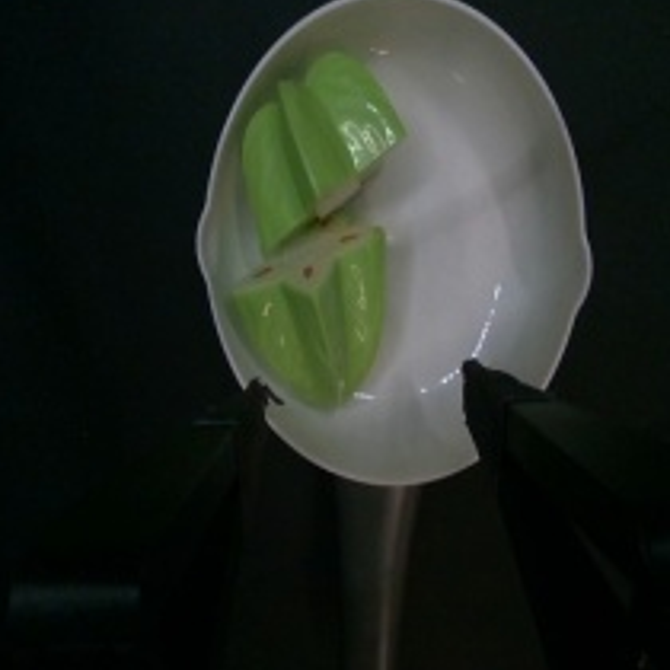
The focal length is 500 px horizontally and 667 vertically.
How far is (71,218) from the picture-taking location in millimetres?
214

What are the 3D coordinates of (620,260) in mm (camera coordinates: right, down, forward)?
(117, -23, 200)

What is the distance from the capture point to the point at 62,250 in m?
0.22

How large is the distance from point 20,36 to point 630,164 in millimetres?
247

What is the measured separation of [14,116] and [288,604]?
20.6 cm

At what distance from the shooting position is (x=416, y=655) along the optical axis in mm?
251

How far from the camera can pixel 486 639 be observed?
0.25m

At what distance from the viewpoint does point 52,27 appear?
0.20 metres

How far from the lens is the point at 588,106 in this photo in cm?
18.8

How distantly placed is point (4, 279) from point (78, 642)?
194 millimetres

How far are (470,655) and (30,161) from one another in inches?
10.44

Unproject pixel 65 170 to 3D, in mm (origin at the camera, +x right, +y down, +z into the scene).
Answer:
(-113, -52, 210)

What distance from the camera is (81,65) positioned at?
200 mm

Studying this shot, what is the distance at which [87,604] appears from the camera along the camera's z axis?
0.07 metres

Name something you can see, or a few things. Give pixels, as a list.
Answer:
- starfruit (317, 234)
- shallow white bowl (496, 148)
